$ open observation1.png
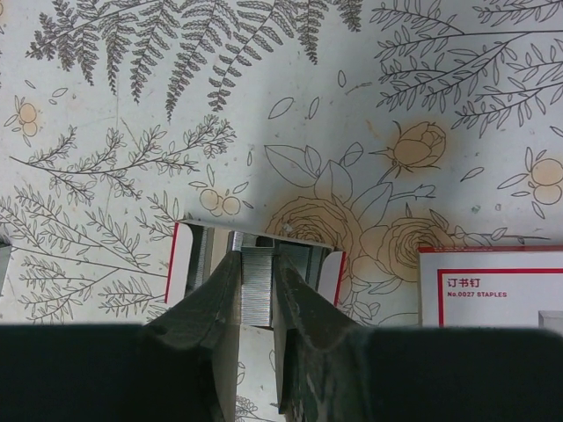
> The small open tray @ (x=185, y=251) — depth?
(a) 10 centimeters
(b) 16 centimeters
b
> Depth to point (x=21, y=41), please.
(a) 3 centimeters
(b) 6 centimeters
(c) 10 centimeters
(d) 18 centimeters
d
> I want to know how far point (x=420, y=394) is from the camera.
3 centimeters
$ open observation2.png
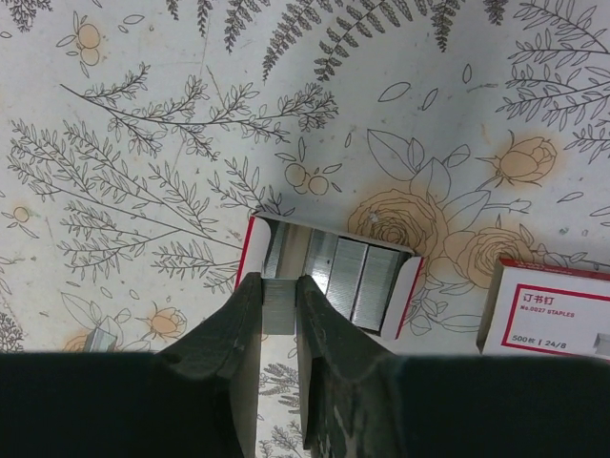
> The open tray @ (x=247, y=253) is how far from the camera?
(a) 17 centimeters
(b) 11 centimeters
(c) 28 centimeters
a
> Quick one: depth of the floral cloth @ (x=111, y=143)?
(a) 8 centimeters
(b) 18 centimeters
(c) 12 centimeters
b
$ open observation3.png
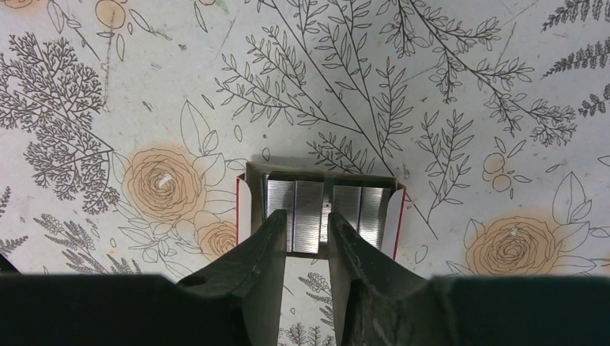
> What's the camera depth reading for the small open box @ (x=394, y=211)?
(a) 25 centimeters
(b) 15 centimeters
b
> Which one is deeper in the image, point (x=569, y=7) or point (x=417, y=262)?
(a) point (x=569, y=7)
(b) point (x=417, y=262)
b
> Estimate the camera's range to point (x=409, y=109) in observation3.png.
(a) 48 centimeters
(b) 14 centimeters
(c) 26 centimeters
b
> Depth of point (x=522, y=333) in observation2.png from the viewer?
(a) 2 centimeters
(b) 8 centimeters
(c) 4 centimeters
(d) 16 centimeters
d
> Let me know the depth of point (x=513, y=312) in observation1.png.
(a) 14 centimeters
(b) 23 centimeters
a
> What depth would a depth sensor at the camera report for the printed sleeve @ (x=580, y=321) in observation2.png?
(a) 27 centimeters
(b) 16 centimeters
b
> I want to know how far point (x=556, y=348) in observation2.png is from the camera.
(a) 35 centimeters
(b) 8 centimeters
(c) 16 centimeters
c
